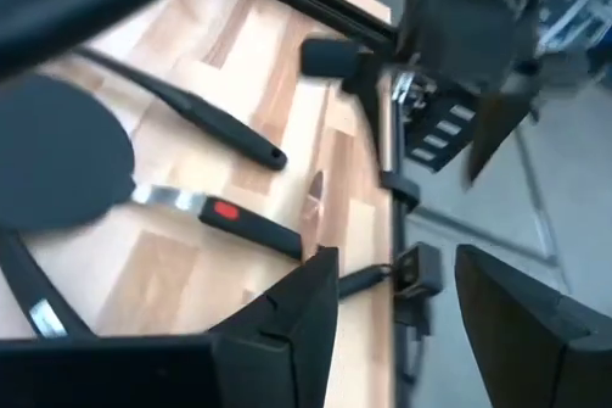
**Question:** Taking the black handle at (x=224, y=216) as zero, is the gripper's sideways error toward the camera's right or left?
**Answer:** right

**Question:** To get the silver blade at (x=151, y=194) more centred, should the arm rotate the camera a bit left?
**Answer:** yes

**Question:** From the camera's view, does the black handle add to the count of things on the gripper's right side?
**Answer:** no

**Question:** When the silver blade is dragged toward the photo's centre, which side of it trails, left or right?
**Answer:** left

